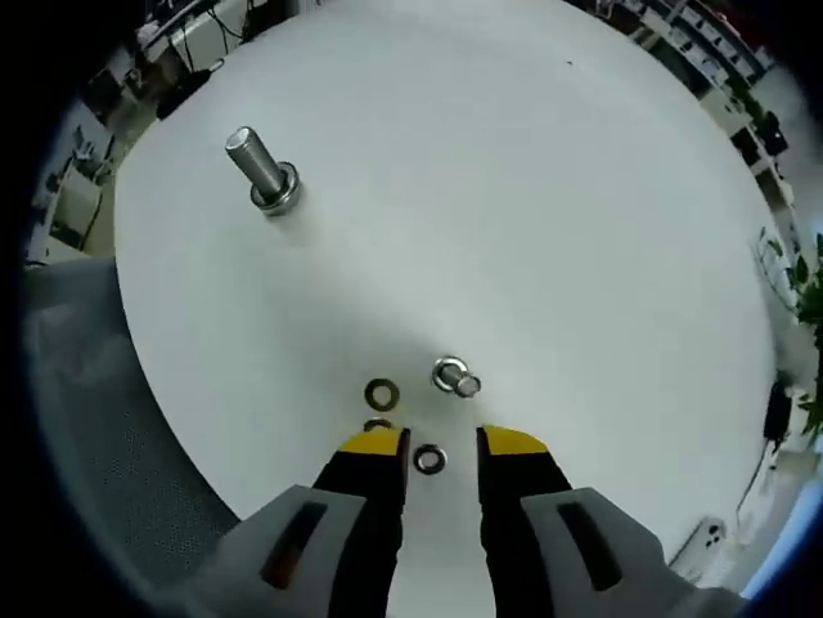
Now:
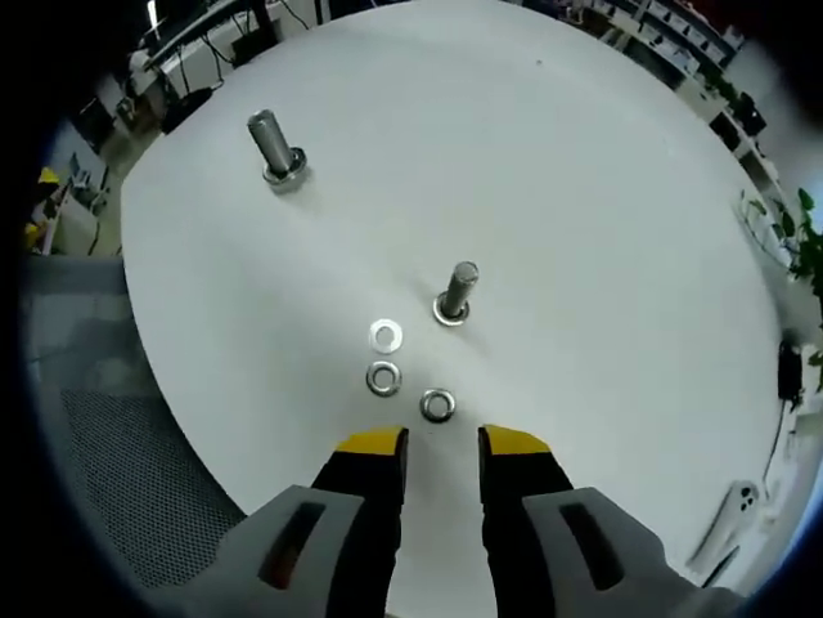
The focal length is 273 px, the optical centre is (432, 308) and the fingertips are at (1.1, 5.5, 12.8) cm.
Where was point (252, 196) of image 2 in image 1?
[242, 217]
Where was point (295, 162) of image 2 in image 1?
[285, 183]
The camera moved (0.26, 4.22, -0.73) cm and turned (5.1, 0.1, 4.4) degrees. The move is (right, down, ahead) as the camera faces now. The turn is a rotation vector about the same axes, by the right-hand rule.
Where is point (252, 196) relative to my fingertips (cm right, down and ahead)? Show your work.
Same point in image 1: (242, 217)
Lens distortion: too large to triangulate
Depth ≈ 17.3 cm
Right of the camera ≈ -14.8 cm
Down from the camera ≈ -9.2 cm
From the fingertips = (right, down, depth) − fingertips = (-14.8, -9.2, 17.3) − (1.1, 5.5, 12.8) = (-15.9, -14.7, 4.5) cm
Between the fingers? no
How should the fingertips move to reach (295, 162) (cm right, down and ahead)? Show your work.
Same point in image 1: (285, 183)
Lens distortion: too large to triangulate
Depth ≈ 16.2 cm
Right of the camera ≈ -10.2 cm
Down from the camera ≈ -10.8 cm
From the fingertips = (right, down, depth) − fingertips = (-10.2, -10.8, 16.2) − (1.1, 5.5, 12.8) = (-11.3, -16.3, 3.4) cm
Between the fingers? no
